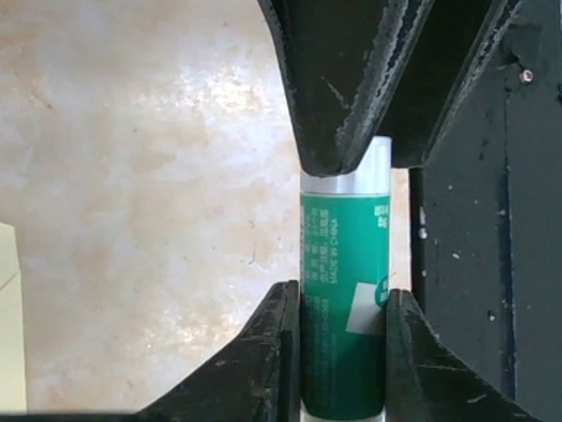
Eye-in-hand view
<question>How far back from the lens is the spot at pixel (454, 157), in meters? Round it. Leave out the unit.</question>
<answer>0.36</answer>
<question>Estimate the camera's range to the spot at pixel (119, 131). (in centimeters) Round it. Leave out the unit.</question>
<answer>29</answer>
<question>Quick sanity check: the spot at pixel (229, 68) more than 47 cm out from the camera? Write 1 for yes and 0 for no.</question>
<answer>0</answer>
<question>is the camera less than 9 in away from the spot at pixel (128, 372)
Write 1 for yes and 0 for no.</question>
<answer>0</answer>
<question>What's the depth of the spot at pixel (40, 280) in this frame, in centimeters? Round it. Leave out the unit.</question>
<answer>28</answer>
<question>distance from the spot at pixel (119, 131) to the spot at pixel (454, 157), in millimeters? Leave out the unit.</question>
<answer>187</answer>
